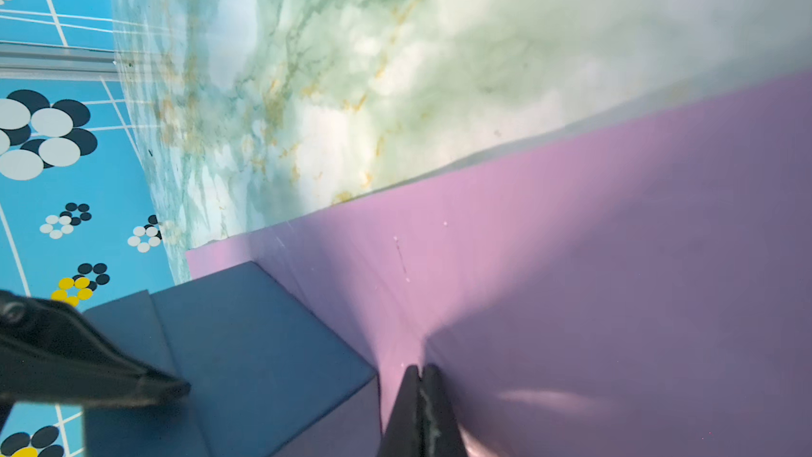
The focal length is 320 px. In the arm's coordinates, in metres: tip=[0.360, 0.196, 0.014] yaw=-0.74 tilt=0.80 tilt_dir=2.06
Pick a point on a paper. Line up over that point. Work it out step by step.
Paper: pixel (634, 266)
Going straight down, the gripper lands at: (428, 374)
Offset right in the image ≈ 0.047 m
Offset up in the image ≈ 0.048 m
Image right, in the arm's axes = (cos(yaw), sin(yaw)) = (cos(-0.74), sin(-0.74)) = (0.738, -0.674)
Image up, in the arm's axes = (-sin(yaw), cos(yaw)) = (0.674, 0.738)
Move = offset right · image right + offset up · image up = 0.047 · (0.738, -0.674) + 0.048 · (0.674, 0.738) = (0.067, 0.004) m
Goal = tip + move = (0.360, 0.196) + (0.067, 0.004) = (0.427, 0.200) m
Length of the move = √(0.067² + 0.004²) = 0.067 m
Already lined up (within 0.02 m)? 0.067 ≥ 0.02, so no
